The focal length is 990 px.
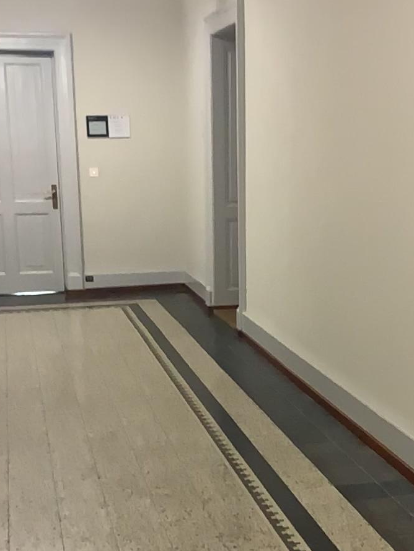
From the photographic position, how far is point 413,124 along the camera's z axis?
4317mm

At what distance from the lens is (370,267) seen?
4862 millimetres

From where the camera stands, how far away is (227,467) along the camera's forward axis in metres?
4.50

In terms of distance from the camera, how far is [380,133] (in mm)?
4695

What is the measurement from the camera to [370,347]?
4.92 metres

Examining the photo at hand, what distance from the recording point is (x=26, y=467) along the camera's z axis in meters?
4.57

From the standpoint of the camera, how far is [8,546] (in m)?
3.70
